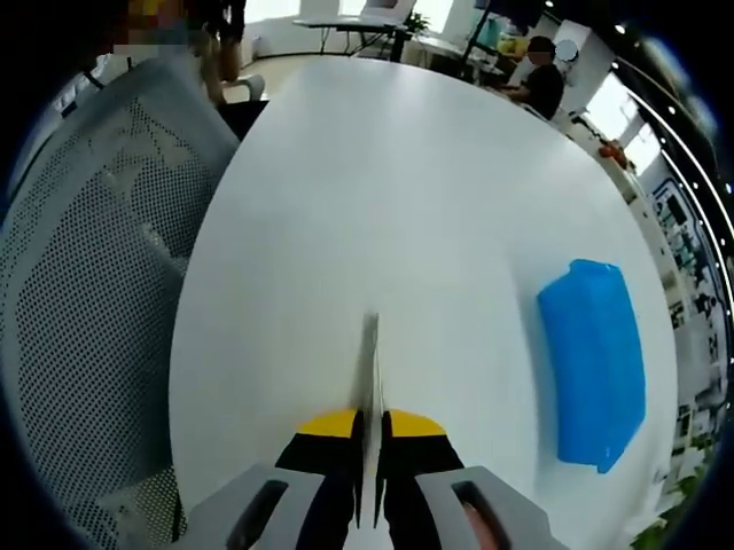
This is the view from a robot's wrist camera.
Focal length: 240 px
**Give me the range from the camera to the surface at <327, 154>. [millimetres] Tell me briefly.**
The depth is 192 mm.

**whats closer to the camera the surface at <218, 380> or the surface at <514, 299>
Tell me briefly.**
The surface at <218, 380> is in front.

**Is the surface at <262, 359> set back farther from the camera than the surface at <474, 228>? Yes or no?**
no

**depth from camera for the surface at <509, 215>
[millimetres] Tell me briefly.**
Estimated at 204 mm.

